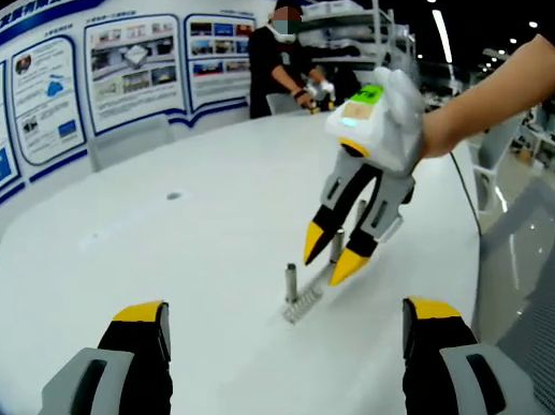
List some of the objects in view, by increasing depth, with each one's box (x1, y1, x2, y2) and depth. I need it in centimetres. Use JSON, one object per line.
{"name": "silver metal cylinder", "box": [286, 263, 297, 303], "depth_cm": 23.8}
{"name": "silver metal cylinder", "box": [330, 228, 345, 264], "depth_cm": 27.5}
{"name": "white chair", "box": [88, 115, 174, 172], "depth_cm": 83.0}
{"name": "gray mesh chair", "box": [266, 93, 301, 115], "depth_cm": 147.5}
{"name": "blue white poster board", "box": [85, 15, 185, 134], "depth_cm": 147.9}
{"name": "metal storage shelf", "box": [302, 10, 393, 31], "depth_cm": 171.0}
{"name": "blue white poster board", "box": [185, 14, 255, 112], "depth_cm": 199.2}

